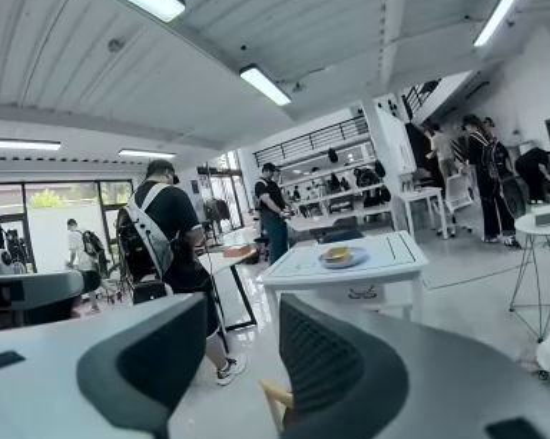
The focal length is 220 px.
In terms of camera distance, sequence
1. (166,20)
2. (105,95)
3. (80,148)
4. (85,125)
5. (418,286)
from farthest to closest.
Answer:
(80,148) → (85,125) → (105,95) → (166,20) → (418,286)

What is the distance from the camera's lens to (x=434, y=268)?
224.1 centimetres

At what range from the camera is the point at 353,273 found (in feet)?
3.07

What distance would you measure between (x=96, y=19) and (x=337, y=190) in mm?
4082

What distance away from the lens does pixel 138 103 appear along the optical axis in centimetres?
231.1

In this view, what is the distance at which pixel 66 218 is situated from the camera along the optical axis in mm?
3311

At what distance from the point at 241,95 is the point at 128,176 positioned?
11.798ft

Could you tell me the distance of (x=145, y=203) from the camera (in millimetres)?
1140

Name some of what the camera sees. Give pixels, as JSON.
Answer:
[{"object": "backrest", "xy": [275, 398]}]

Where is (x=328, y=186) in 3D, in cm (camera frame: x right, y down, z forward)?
(99.7, -59.4, 396.3)

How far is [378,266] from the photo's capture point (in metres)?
0.92

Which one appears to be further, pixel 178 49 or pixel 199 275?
pixel 178 49

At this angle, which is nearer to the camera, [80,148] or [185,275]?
[185,275]

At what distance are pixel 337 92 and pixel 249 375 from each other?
440.3 centimetres

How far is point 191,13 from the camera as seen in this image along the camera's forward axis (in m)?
1.26

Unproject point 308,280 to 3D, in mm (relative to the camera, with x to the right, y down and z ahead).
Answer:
(157, 285, 1004)

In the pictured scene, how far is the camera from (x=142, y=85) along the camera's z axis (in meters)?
1.98

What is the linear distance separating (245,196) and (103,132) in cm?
366.5
